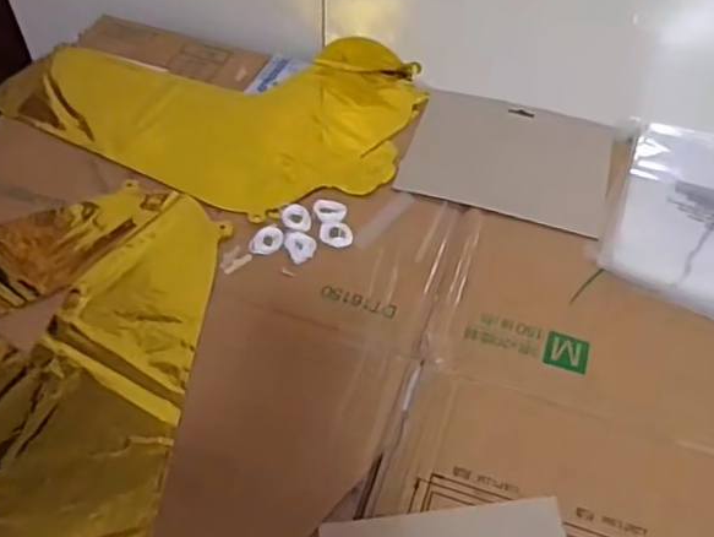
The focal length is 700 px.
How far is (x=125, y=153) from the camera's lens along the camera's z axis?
27.15 inches

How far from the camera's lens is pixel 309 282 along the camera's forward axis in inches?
23.14

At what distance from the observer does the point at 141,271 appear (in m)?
0.593

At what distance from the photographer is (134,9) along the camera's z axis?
39.44 inches

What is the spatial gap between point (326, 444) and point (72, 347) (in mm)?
212

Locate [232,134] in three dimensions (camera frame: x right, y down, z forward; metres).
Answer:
(-0.124, -0.129, 0.707)

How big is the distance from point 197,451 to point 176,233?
0.209 meters

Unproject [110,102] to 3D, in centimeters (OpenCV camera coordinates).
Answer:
(-25.7, -16.9, 74.6)

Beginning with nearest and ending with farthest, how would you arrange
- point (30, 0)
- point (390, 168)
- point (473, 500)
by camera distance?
point (473, 500) < point (390, 168) < point (30, 0)

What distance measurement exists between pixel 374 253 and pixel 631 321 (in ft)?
0.725

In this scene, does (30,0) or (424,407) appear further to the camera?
(30,0)

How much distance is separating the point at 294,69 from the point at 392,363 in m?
0.399

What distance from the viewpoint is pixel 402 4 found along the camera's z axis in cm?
72.3

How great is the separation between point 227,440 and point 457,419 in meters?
0.170

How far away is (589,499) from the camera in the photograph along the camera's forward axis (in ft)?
1.565

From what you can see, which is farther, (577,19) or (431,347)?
(577,19)

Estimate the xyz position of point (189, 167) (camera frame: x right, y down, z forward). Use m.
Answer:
(-0.159, -0.092, 0.671)

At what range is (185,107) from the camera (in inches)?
29.09

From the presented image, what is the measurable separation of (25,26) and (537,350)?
0.861 m

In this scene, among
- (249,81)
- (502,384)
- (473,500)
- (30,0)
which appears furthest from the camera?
(30,0)

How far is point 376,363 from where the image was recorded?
1.771ft

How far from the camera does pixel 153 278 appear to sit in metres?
0.587

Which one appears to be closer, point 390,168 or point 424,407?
point 424,407
